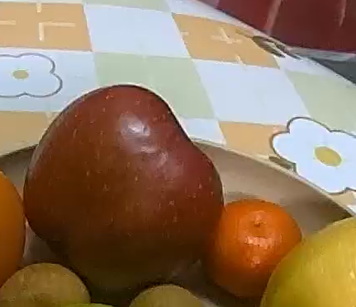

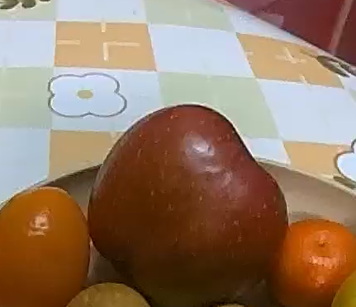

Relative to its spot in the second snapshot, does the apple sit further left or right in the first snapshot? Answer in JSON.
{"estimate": "left"}
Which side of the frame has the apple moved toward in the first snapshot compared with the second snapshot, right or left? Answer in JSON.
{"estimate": "left"}
